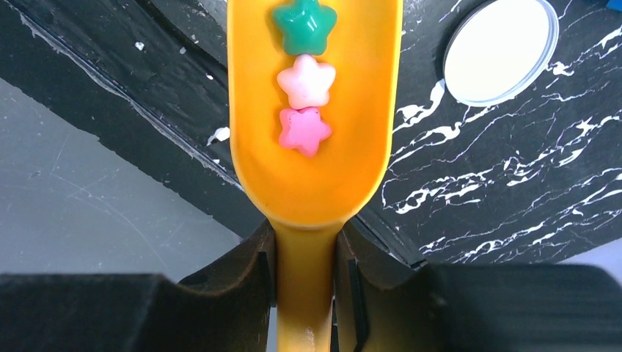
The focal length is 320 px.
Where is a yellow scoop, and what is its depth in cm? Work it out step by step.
Location: (309, 192)
Endpoints: (238, 176), (382, 176)
Size in the image = 382 - 238 = 144 px
True size: about 5.4 cm
Depth = focal length * true size / size in the image = 320 * 5.4 / 144 = 12.0 cm
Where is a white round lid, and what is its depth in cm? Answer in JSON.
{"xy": [504, 39], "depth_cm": 24.5}
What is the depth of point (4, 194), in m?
0.30
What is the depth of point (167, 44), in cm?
23.3
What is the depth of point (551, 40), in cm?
24.5
